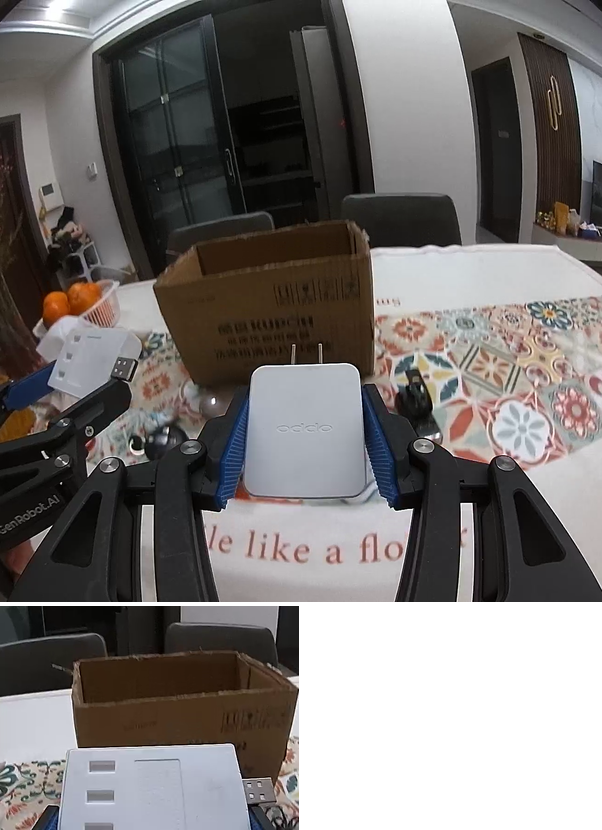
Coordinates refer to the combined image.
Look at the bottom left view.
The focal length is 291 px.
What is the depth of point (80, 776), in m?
0.11
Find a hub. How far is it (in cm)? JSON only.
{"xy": [151, 801], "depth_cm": 10.6}
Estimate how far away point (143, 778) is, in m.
0.11
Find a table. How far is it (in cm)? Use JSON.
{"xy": [5, 716], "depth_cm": 55.6}
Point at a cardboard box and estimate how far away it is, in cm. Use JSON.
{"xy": [181, 716], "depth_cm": 25.0}
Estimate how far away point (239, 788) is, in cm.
10.9
